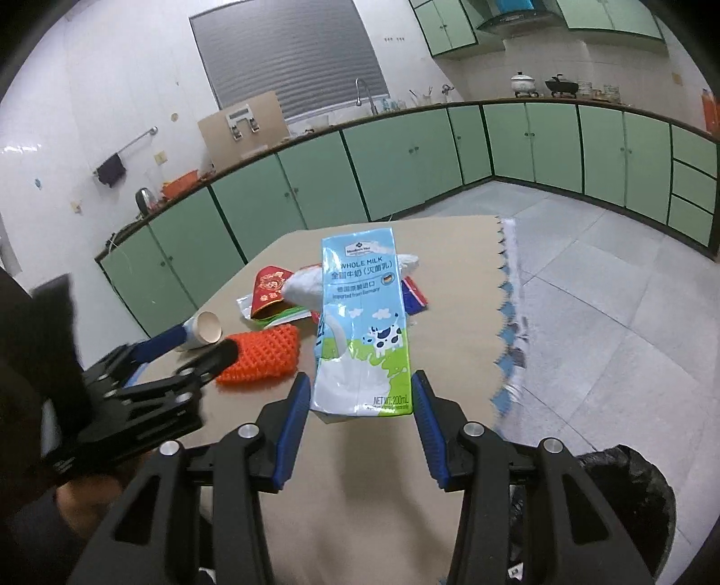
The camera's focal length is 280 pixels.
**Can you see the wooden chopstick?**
No.

**How far from the camera would you say the paper cup is? Don't guess: give "n/a" if it isn't shown.**
About 0.379 metres.

**Which is the more faraway one, the point at (328, 218) or the red packet at (270, 288)? Don't guess: give "n/a" if it isn't shown.**
The point at (328, 218).

